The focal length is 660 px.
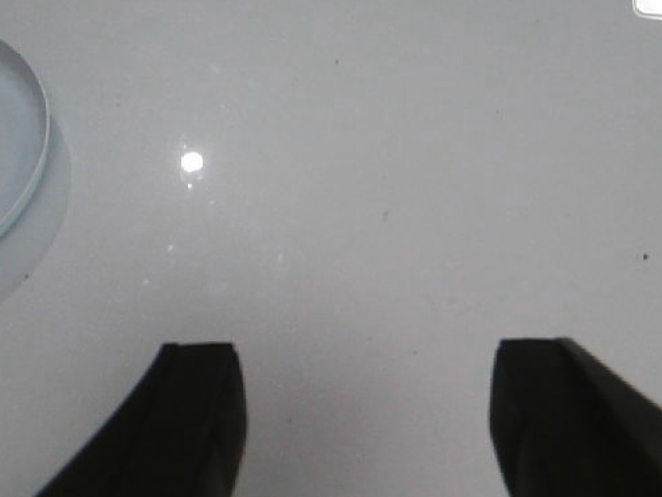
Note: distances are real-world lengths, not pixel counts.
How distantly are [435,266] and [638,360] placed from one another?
116mm

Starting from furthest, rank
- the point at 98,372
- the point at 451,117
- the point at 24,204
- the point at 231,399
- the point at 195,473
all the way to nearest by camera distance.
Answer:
the point at 451,117 > the point at 24,204 > the point at 98,372 > the point at 231,399 > the point at 195,473

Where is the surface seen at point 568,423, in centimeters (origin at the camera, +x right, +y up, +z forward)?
(3.3, -2.4, 9.2)

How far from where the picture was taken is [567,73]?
0.430 meters

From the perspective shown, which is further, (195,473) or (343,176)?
(343,176)

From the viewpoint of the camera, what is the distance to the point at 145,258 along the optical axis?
37.0 centimetres

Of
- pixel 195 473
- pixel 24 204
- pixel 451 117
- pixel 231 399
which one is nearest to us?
pixel 195 473

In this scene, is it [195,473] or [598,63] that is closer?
[195,473]

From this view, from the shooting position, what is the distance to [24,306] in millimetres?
358

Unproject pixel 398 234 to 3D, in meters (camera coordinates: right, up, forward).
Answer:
(0.039, 0.008, 0.378)

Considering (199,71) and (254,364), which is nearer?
(254,364)

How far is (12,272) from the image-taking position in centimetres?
36.6

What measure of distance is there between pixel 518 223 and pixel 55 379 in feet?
0.862

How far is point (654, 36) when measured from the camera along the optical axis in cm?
44.5

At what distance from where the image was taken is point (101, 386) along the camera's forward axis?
1.118ft

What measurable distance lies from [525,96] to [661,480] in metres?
0.380

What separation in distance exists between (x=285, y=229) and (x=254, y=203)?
0.98 inches

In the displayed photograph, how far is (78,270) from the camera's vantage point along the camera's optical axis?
36.7 centimetres

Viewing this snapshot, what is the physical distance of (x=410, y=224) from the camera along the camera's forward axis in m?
0.381

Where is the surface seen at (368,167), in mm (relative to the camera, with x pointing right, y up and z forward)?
(23, 49, 396)

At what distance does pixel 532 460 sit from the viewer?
9.0 centimetres

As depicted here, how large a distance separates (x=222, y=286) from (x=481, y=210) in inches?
6.11

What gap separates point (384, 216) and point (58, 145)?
0.655ft
